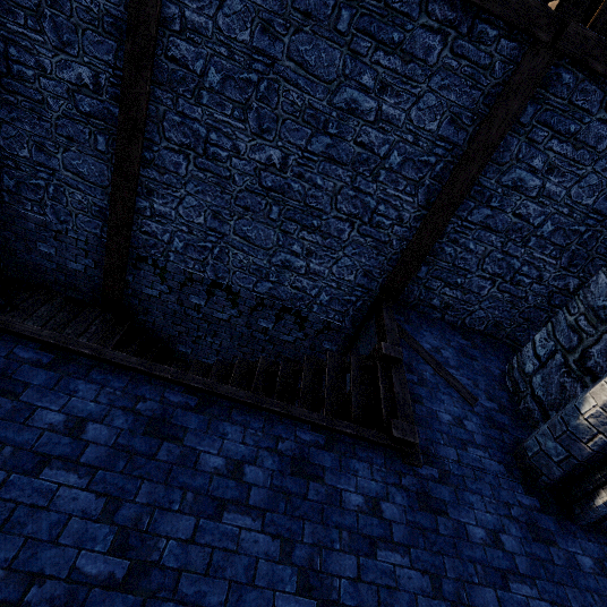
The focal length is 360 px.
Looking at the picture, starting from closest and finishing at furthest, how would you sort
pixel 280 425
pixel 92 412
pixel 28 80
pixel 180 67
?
pixel 92 412 → pixel 280 425 → pixel 180 67 → pixel 28 80

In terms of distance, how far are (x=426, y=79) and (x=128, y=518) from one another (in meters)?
6.15

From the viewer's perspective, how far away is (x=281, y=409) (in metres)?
4.29

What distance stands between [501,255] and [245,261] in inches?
189

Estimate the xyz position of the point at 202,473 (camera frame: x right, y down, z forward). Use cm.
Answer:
(-93, 157, 355)

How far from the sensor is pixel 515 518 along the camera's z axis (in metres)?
4.40

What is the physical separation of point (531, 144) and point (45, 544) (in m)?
7.25

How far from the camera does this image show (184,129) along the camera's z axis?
571cm

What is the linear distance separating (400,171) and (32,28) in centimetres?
573

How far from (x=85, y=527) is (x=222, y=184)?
494cm

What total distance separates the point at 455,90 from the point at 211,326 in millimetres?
6383

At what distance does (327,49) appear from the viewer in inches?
191

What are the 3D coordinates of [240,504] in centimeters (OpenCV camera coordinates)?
(-56, 182, 347)

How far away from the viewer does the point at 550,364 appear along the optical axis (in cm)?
571

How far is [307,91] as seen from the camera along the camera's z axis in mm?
5191

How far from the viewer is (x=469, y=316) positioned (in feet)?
24.0

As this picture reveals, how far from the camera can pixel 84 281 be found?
7714 mm

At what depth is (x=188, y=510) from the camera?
3.29m

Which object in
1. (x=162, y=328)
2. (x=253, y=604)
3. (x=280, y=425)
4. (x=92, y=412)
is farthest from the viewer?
(x=162, y=328)

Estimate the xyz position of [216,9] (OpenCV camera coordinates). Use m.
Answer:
(-1.17, -3.99, 4.73)

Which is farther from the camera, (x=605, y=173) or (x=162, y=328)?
(x=162, y=328)

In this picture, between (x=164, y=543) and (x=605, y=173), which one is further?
(x=605, y=173)
